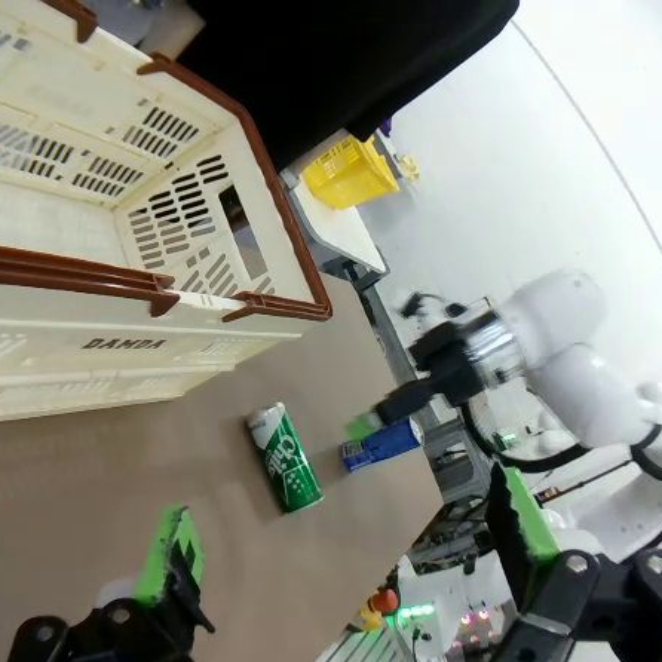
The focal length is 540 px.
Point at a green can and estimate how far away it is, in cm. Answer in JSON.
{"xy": [294, 483], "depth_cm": 64.3}
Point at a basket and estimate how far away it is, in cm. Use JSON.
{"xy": [351, 174], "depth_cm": 156.8}
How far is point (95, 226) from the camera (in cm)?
56.0
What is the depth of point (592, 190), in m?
3.978
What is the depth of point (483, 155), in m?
4.332
